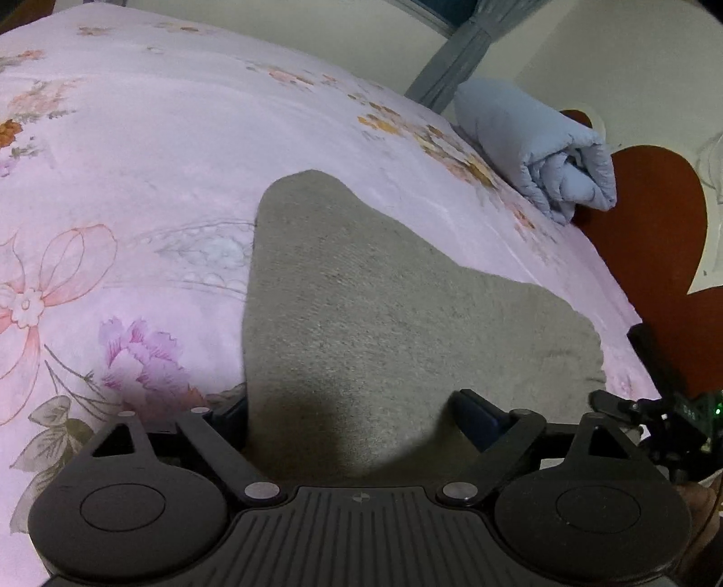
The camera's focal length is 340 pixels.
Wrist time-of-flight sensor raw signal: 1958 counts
- Which is farther from the spot the photo was taken from, pixel (645,278) or pixel (167,74)?
= pixel (645,278)
- I want to know how far pixel (275,78) is from the camera. In m, please. Leave out the unit.
= 0.459
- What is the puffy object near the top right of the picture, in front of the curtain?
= It is a rolled-up light blue quilt.
- Okay, pixel (156,425) versus the rolled light blue quilt at (537,154): which one's closer to the camera?
= pixel (156,425)
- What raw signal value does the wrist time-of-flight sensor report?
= 1958 counts
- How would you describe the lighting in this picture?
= The lighting is soft and a bit dim, with shadows around the gripper at the bottom.
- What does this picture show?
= A black gripper reaches toward a crumpled grey-green piece of fabric on a bed with a pink floral sheet, with a rolled light blue quilt and a brown headboard behind it.
- Depth-wise, which is further back, pixel (529,47) or the wide bed at (171,149)?
= pixel (529,47)
